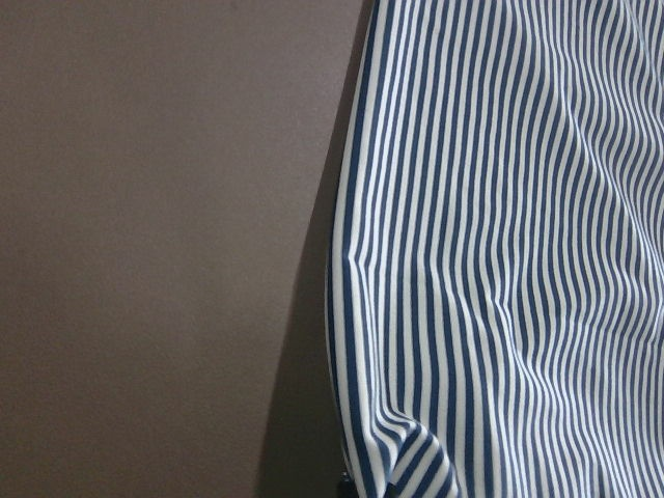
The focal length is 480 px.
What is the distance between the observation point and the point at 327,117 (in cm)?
17.9

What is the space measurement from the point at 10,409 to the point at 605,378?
23.8 cm

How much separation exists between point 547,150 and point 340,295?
13.9 centimetres

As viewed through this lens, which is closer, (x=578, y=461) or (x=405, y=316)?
(x=405, y=316)

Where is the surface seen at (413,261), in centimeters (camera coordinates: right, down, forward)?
(3.1, 0.4, 18.7)

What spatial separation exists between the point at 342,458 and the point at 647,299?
0.18 metres

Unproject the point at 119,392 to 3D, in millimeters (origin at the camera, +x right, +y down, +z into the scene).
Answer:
(-60, 40, 136)

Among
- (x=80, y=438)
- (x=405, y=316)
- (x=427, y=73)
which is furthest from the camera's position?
(x=427, y=73)

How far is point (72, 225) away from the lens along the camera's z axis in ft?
0.45

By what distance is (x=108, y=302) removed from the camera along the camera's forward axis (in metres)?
0.14

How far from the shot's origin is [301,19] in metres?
0.18

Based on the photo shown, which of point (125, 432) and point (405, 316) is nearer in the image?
point (125, 432)

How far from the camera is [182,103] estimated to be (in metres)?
0.15

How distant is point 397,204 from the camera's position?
0.619 feet

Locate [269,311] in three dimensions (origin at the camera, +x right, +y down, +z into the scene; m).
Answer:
(-0.021, 0.020, 0.159)

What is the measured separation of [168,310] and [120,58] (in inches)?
3.10

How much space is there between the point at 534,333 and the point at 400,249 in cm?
7.3

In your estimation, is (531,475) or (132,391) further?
(531,475)

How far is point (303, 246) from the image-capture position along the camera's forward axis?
167 mm

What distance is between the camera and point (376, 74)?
7.55 inches

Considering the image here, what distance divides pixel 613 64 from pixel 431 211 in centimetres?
16.5

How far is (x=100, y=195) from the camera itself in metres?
0.14

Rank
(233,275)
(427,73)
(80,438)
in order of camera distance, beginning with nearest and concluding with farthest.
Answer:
(80,438) < (233,275) < (427,73)
